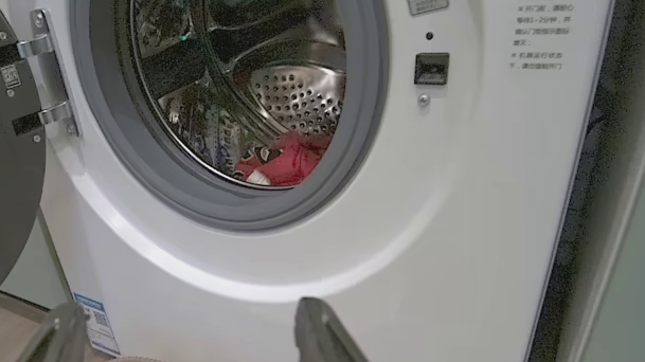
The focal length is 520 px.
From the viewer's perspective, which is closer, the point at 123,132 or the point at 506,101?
the point at 506,101

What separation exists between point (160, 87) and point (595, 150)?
0.518 metres

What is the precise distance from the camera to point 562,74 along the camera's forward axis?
366 millimetres

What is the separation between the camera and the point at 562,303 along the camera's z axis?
1.738ft

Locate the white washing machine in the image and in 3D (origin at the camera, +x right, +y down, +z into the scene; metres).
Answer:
(463,201), at (0.102, 0.017, 0.426)

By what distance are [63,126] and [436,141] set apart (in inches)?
16.40

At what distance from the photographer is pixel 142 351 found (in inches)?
28.28

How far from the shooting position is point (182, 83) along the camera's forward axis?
757 millimetres

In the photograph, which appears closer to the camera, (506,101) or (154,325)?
(506,101)

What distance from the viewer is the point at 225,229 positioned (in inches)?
22.14

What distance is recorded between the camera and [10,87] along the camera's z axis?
49.6 cm

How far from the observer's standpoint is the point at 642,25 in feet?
1.293

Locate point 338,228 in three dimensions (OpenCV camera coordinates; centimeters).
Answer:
(1.4, 4.5, 50.3)

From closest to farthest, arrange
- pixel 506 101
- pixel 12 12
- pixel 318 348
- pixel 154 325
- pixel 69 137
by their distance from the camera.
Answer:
pixel 318 348, pixel 506 101, pixel 12 12, pixel 69 137, pixel 154 325

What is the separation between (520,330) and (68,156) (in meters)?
0.505

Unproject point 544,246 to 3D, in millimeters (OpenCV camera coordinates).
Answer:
(156, 49, 419)

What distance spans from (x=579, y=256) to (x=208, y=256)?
1.157 feet

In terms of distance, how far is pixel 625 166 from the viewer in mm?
401
